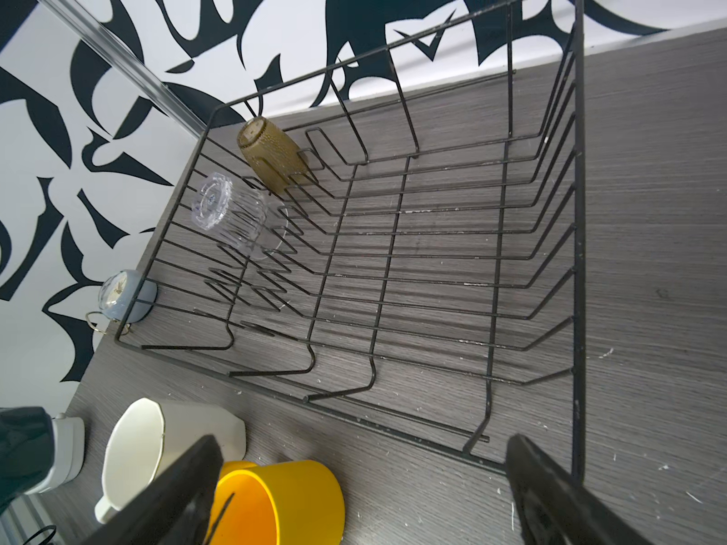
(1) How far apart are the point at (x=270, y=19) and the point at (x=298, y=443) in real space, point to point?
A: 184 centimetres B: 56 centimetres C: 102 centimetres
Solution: B
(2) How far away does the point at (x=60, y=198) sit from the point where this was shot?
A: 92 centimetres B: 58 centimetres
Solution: B
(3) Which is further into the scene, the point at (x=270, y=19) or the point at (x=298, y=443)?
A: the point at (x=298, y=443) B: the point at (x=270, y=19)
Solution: B
